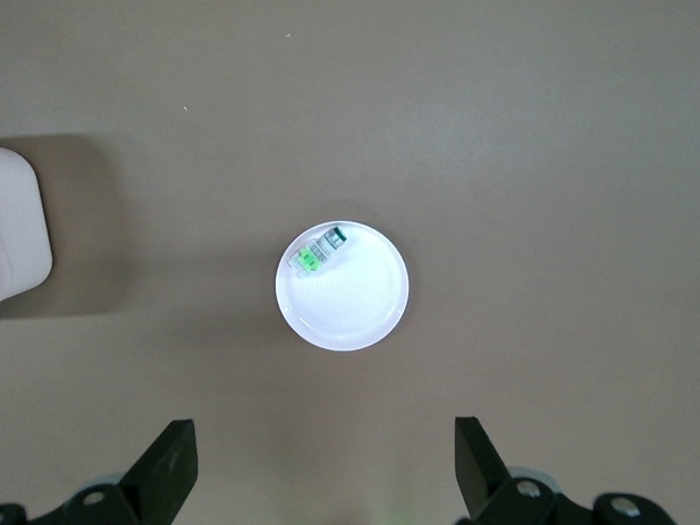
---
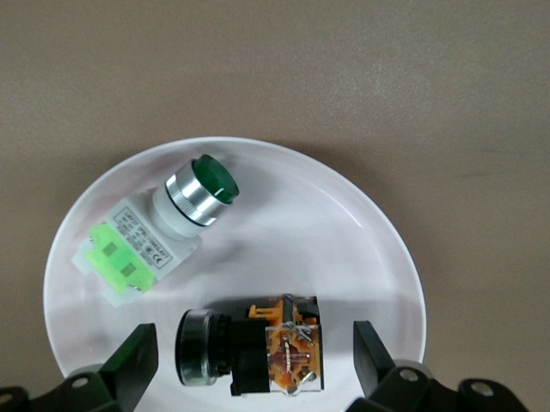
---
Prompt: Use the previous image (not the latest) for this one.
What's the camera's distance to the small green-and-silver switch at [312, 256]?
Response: 23.2 in.

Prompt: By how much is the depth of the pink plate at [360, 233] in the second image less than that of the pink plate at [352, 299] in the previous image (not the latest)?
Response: 18.5 in.

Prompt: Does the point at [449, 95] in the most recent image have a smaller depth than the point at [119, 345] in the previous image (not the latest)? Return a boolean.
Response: True

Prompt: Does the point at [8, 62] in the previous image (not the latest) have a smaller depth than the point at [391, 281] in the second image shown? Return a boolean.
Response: False

